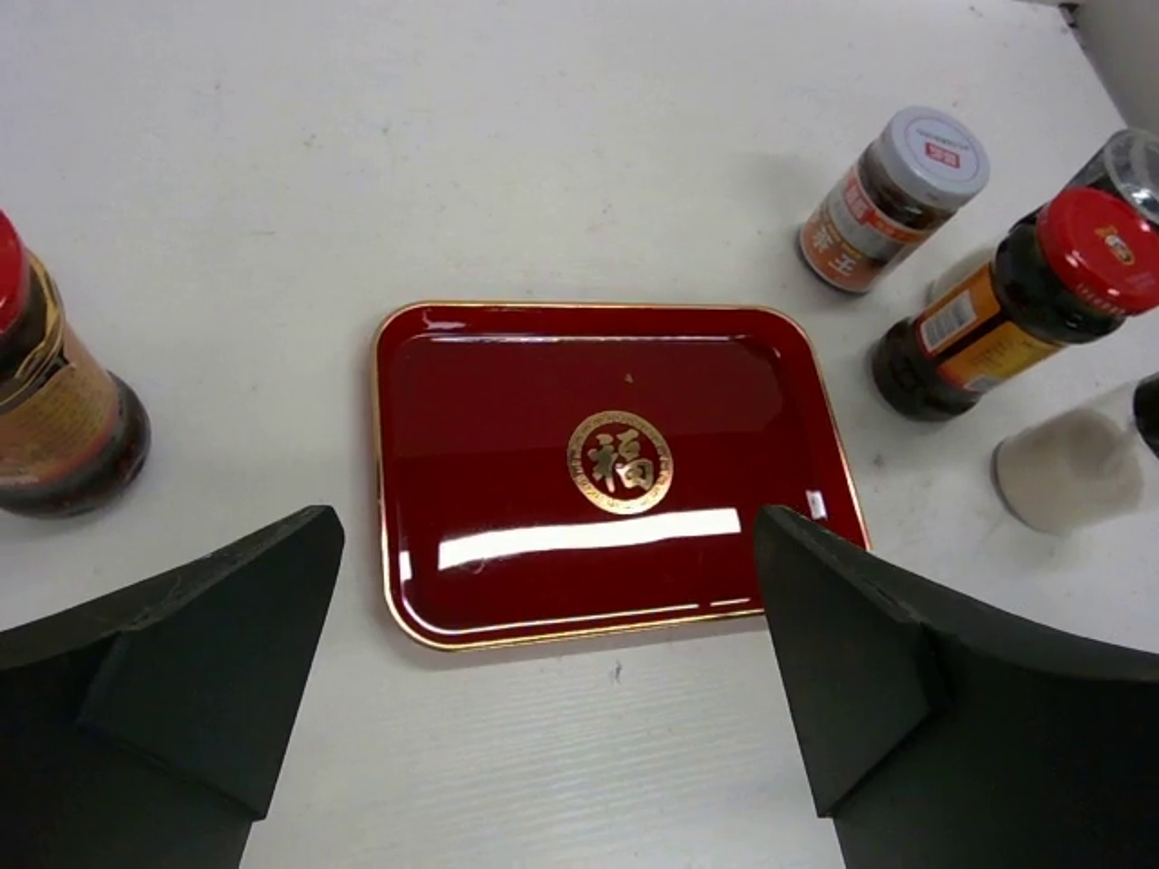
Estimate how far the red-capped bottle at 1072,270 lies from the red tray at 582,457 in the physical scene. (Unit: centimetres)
23.2
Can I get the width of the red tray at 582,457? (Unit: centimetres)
16.7
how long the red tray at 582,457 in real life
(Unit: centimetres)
23.7
